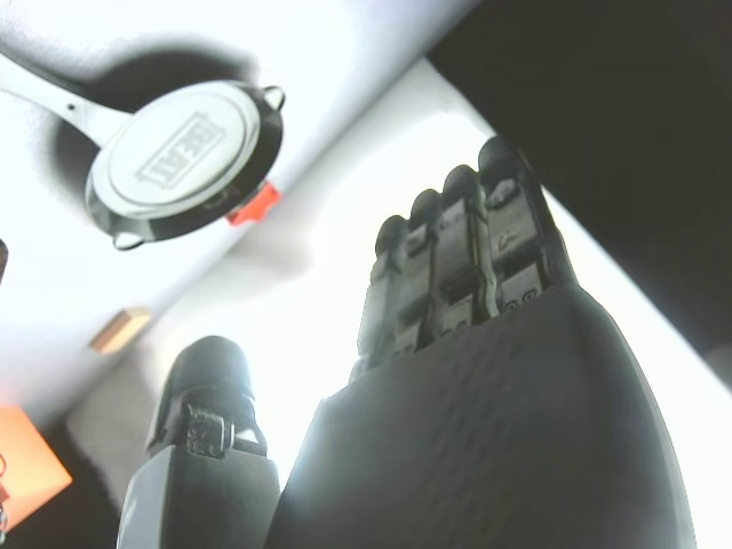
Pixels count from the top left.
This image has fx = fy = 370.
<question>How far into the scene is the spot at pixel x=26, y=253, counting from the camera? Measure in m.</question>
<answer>0.25 m</answer>
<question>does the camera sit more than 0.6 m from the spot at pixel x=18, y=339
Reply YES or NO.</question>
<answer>NO</answer>
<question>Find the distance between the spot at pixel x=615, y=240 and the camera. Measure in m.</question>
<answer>0.49 m</answer>
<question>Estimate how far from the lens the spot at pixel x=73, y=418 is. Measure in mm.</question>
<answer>502 mm</answer>
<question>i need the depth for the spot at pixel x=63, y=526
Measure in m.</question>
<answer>0.51 m</answer>
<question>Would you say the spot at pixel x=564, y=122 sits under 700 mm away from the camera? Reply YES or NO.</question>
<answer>YES</answer>
